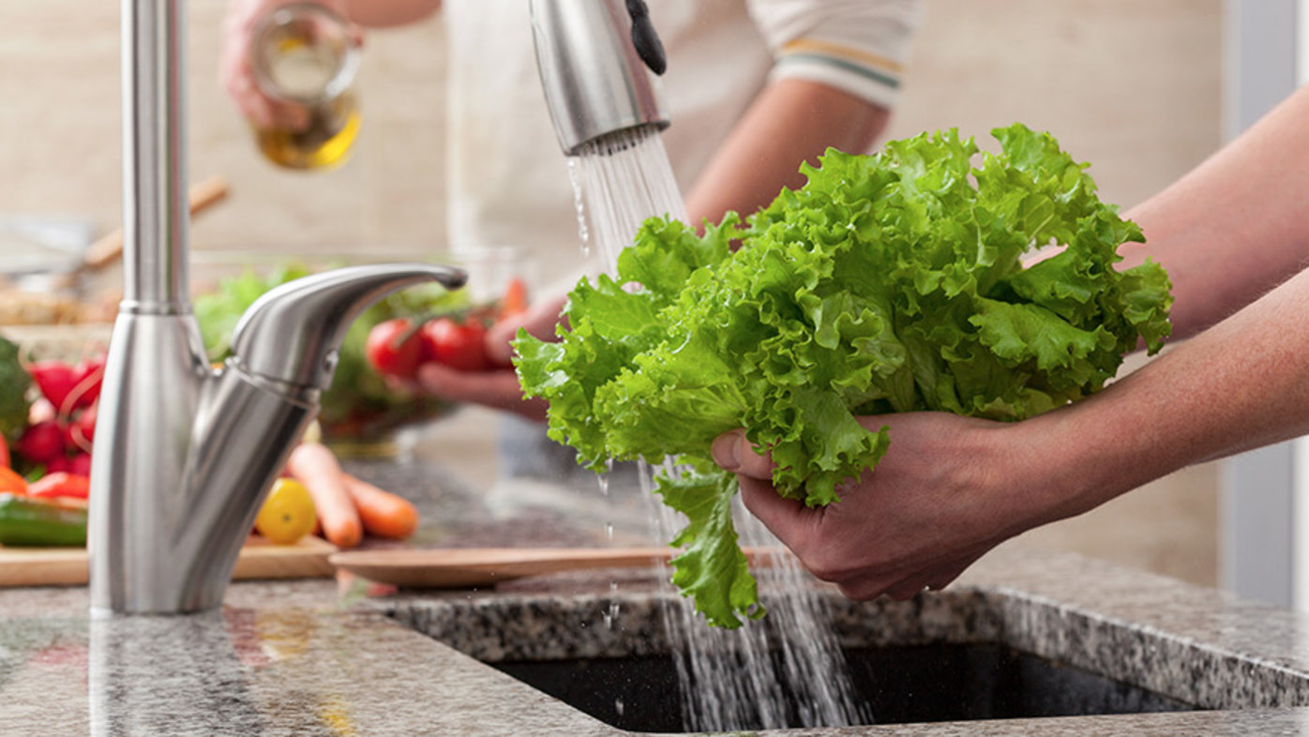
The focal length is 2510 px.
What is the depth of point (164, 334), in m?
1.254
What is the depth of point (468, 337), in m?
1.978
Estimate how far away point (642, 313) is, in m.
1.069
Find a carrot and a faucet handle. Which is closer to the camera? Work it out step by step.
Carrot: at (327, 492), depth ≈ 155.7 cm
Faucet handle: at (321, 318), depth ≈ 125.8 cm
Depths: 125.8 < 155.7
Closer: faucet handle
